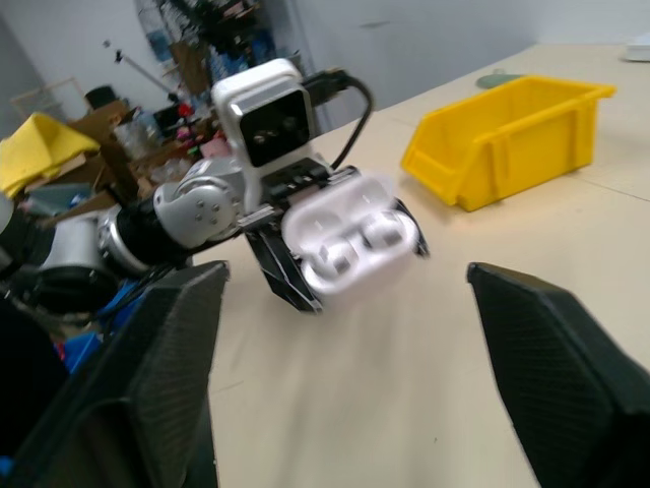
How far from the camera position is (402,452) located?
0.763 feet

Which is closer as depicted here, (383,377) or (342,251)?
(342,251)

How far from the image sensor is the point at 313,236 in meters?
0.182

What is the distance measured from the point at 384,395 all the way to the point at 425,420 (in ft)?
0.107

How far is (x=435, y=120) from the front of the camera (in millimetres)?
477

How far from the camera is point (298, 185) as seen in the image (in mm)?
232

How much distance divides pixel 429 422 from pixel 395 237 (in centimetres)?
13.2

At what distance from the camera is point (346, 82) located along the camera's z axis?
0.852ft

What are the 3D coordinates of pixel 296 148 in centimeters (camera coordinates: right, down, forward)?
(-1.4, -5.8, 24.6)

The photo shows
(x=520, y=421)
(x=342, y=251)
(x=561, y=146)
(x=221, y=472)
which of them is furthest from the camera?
(x=561, y=146)

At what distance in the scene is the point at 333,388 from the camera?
28.8cm

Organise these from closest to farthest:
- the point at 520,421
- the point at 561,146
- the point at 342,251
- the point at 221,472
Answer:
the point at 520,421
the point at 342,251
the point at 221,472
the point at 561,146

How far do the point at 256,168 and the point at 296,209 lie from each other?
2.99 inches

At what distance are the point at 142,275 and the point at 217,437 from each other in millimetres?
150

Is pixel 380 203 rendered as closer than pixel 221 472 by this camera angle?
Yes

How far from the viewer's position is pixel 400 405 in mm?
258

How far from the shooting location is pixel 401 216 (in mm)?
185

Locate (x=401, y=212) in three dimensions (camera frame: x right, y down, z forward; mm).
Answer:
(38, -14, 186)

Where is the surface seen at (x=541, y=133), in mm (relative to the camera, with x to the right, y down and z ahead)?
(219, -107, 389)

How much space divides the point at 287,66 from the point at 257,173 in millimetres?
65

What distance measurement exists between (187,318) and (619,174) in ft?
1.506

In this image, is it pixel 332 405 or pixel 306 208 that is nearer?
pixel 306 208

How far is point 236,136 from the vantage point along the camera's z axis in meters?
0.229
